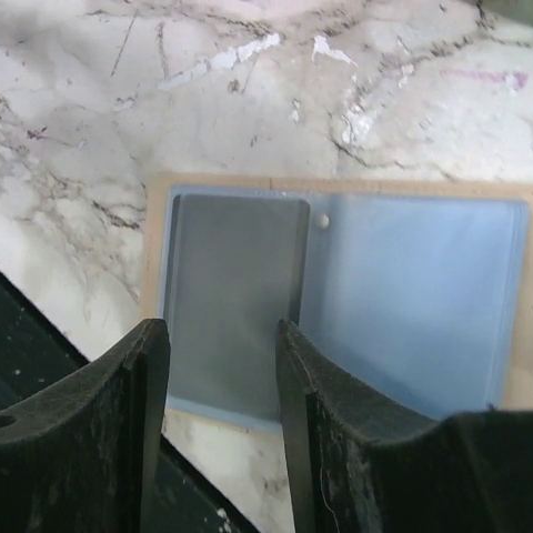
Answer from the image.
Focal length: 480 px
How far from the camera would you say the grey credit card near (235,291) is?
19 centimeters
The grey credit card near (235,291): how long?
9 centimeters
